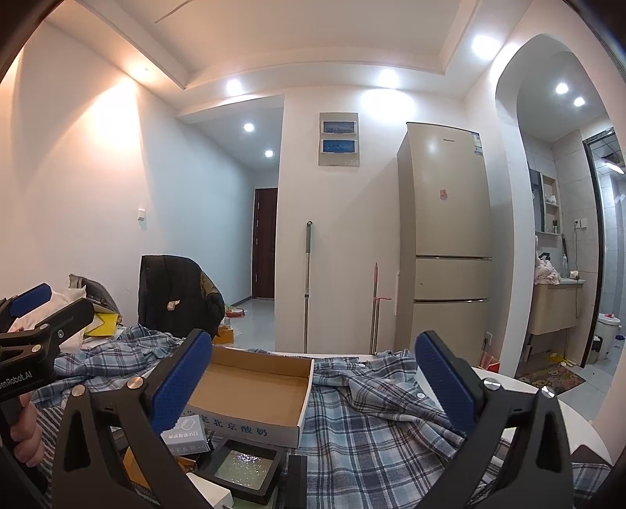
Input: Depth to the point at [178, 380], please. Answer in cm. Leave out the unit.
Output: 7
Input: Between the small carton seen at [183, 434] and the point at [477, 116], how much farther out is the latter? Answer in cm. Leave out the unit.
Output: 125
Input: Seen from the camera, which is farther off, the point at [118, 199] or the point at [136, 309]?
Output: point at [136, 309]
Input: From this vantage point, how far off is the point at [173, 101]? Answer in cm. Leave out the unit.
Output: 175
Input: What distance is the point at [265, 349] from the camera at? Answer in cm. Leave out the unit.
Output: 224
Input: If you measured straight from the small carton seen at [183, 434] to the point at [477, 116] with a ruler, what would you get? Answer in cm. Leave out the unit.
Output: 243
